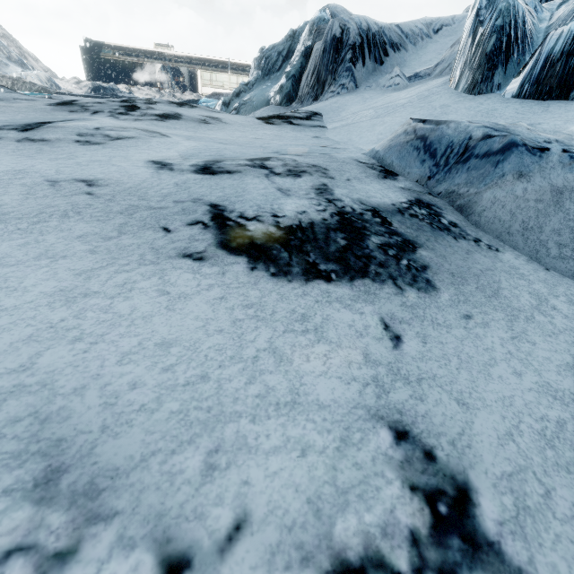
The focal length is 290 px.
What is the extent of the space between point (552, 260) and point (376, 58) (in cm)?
1060

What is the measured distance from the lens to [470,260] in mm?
1799

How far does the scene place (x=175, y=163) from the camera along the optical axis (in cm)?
237

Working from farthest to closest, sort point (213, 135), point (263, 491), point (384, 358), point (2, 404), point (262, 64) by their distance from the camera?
1. point (262, 64)
2. point (213, 135)
3. point (384, 358)
4. point (2, 404)
5. point (263, 491)

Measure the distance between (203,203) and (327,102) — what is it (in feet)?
27.9

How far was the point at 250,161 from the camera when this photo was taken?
8.09ft

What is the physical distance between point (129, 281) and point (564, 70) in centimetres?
614

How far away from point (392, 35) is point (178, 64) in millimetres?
39480

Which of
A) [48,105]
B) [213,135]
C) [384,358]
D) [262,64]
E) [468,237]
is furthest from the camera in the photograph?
[262,64]

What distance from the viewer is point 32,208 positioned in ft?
5.01

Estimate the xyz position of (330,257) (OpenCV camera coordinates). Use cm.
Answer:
(21, -14, 141)

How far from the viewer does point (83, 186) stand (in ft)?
6.07

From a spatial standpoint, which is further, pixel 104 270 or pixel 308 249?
pixel 308 249

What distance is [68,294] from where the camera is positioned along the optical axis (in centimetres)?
99

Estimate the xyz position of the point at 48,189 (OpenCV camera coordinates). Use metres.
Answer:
(-1.47, -0.60, 1.77)

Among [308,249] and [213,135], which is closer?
[308,249]

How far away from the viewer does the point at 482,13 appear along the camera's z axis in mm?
5375

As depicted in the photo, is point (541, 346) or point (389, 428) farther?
point (541, 346)

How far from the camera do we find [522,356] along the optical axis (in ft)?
3.79

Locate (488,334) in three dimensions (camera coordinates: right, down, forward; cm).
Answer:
(86, 21, 123)

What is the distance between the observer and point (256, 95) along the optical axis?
12531 millimetres

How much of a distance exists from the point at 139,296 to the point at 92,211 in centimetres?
87

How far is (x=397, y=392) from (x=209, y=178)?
1.87 meters
